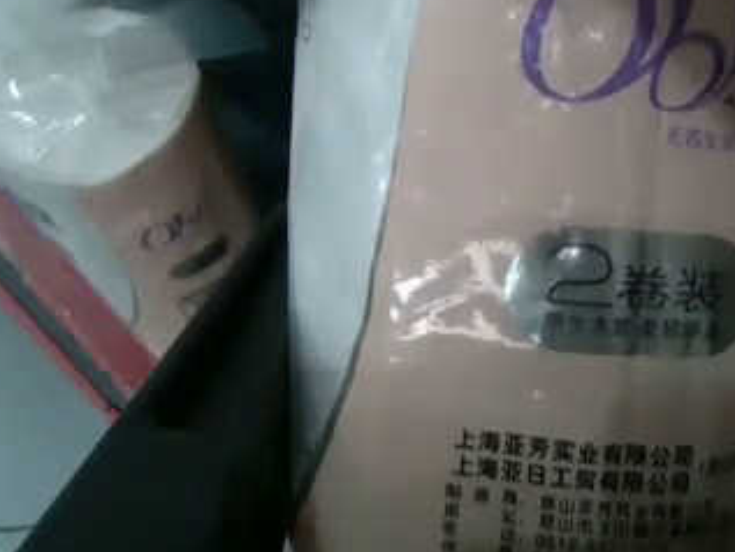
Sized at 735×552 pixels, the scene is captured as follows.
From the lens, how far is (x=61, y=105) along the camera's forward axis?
24.7 cm

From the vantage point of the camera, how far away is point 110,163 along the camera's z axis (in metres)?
0.254

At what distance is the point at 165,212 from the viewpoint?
271 mm

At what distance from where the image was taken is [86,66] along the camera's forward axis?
0.252m

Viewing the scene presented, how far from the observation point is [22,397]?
147.2cm

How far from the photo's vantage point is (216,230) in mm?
296

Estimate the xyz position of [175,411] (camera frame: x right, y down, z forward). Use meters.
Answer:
(-0.021, 0.015, 0.092)

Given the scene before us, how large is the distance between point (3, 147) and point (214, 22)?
0.306 feet

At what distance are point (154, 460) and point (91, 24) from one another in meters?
0.223

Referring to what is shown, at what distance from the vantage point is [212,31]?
29.3 cm

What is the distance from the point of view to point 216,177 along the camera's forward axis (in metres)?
0.285

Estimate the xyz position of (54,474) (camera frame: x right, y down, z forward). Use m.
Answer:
(-0.518, 0.332, 1.397)

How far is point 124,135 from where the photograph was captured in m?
0.257

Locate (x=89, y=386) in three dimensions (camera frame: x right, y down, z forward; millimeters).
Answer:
(-474, 189, 1423)
